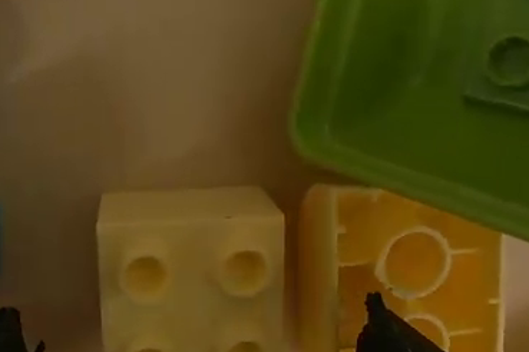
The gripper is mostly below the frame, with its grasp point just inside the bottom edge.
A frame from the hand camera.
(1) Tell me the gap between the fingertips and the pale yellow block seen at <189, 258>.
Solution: Around 1.4cm to the pale yellow block seen at <189, 258>.
